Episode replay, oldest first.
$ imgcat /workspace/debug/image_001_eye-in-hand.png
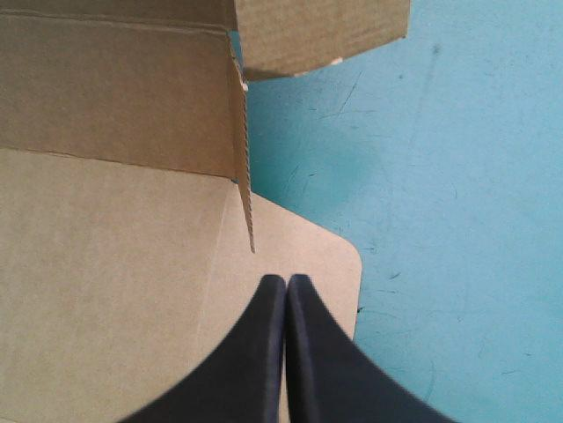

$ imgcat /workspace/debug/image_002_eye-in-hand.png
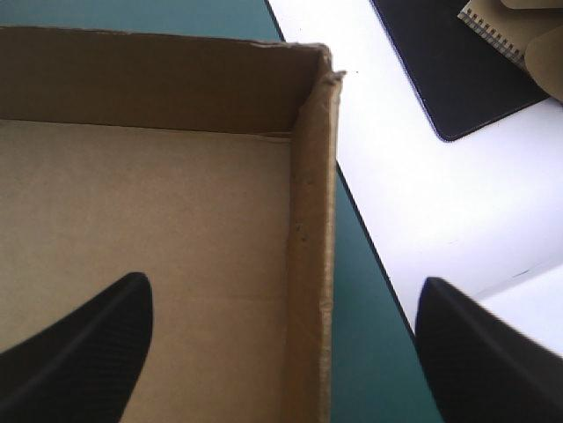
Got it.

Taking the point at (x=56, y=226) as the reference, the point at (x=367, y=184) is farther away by 53 millimeters.
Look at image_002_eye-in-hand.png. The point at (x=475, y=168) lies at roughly 306 millimeters from the camera.
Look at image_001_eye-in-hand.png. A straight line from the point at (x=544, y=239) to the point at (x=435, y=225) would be 69 millimeters long.
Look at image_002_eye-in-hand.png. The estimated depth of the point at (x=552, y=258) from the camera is 286 millimeters.
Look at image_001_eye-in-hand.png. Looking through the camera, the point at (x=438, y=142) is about 322 millimeters away.
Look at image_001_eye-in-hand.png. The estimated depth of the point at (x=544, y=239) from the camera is 291 millimeters.
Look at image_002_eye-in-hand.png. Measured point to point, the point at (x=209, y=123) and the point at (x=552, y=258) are 236 millimeters apart.
